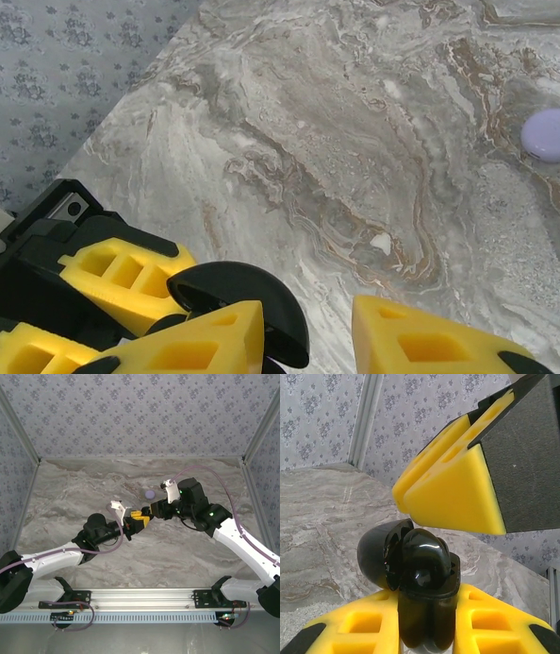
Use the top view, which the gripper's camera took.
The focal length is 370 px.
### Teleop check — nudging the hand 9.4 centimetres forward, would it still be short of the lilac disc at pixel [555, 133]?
Yes

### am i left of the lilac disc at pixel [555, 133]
Yes

